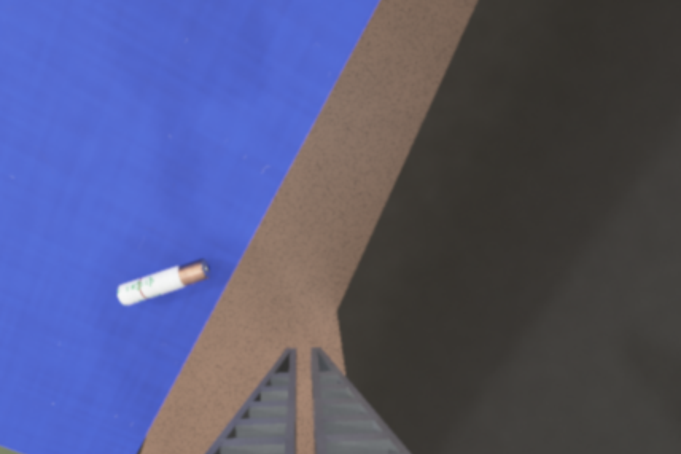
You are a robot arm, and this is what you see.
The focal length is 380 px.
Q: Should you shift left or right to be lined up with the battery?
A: That's left.
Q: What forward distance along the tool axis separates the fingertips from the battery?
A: Something like 3.3 centimeters.
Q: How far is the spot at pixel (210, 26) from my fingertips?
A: Distance is 14.4 centimeters.
